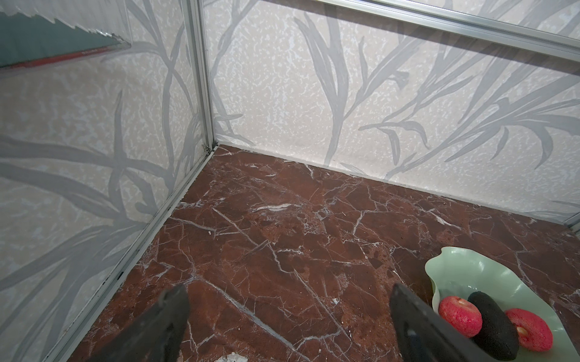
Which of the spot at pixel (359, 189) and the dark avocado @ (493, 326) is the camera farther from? The spot at pixel (359, 189)
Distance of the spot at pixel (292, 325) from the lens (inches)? Approx. 13.4 inches
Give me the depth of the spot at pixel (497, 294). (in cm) Approx. 40.5 centimetres
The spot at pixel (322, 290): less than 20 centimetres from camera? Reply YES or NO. NO
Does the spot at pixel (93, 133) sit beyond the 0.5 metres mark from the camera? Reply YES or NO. NO
